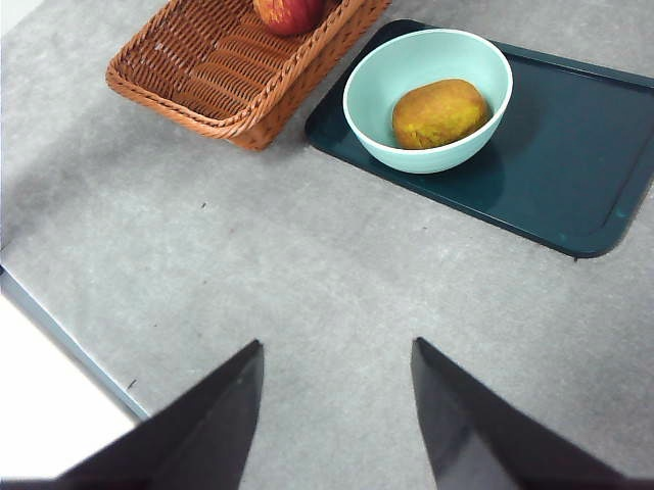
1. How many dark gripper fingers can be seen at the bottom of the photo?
two
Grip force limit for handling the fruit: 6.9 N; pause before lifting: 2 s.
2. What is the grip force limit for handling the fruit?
6.9 N
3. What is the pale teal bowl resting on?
a dark rectangular tray
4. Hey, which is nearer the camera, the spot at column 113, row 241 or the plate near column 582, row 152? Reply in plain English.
The plate near column 582, row 152 is nearer the lens.
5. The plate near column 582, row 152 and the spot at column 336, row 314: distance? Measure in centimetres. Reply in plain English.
Close to 21.8 cm.
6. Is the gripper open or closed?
open
